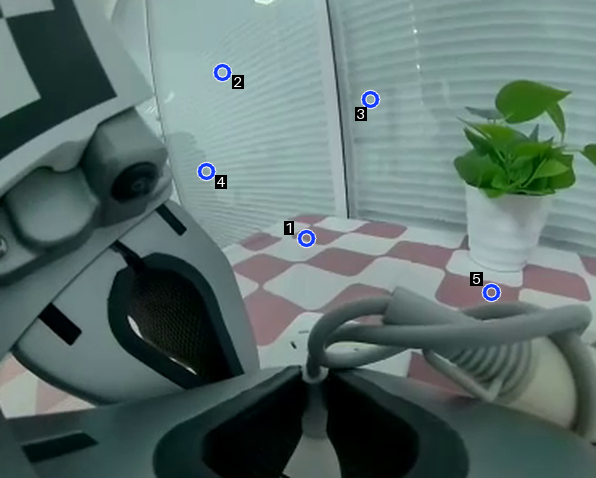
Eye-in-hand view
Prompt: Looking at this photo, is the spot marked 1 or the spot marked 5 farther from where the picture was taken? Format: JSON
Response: {"estimate": "spot marked 1"}

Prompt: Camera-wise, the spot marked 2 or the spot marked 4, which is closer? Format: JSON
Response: {"estimate": "spot marked 2"}

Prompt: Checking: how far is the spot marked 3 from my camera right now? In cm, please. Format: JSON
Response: {"estimate_cm": 43.2}

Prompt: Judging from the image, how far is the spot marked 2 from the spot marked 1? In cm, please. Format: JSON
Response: {"estimate_cm": 65.3}

